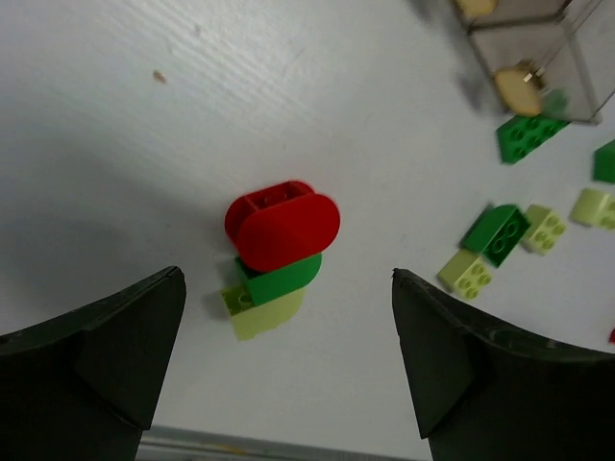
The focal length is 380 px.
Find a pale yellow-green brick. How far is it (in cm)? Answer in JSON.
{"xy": [464, 276], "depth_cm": 30.9}
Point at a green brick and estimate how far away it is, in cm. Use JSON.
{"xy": [503, 226], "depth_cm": 29.8}
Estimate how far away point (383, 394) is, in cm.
35.6
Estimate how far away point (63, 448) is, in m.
0.078
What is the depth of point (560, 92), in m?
0.229
